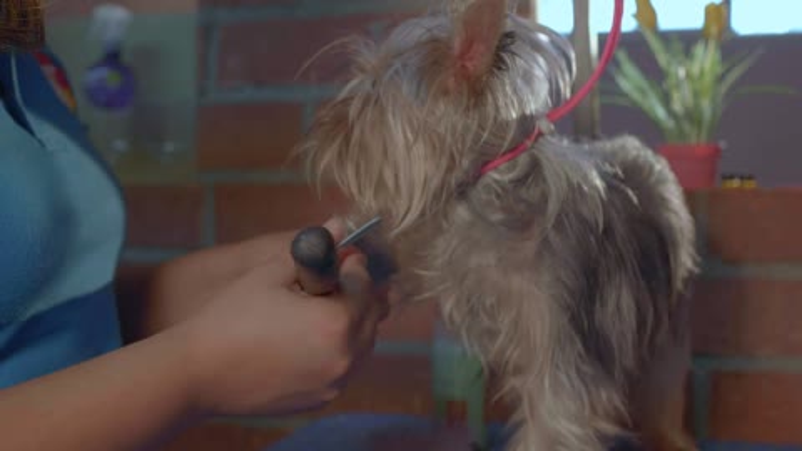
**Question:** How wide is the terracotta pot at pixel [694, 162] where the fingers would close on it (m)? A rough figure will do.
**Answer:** 0.1 meters

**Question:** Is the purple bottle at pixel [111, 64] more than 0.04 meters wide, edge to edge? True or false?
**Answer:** True

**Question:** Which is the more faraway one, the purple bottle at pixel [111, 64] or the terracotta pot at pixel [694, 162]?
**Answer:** The purple bottle

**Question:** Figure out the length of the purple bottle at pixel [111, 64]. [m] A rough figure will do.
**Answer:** 0.2 meters

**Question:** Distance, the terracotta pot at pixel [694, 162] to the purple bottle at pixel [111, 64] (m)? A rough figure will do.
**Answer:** 1.1 meters

